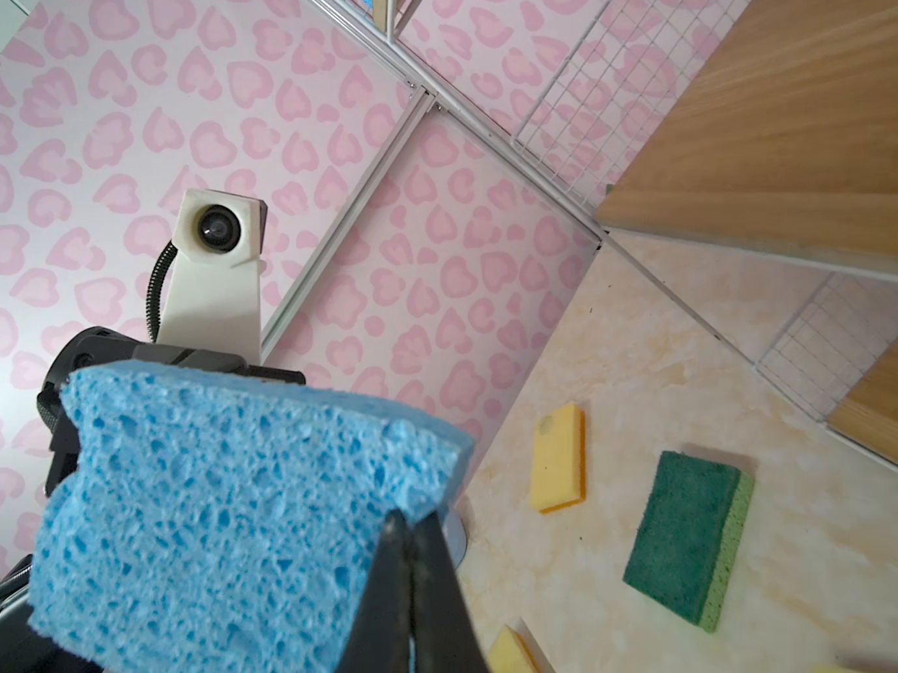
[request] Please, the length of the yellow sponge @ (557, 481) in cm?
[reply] ~11.5 centimeters.
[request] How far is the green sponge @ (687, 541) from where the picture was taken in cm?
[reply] ~34.8 centimeters.
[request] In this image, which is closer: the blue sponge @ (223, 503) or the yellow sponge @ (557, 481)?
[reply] The blue sponge.
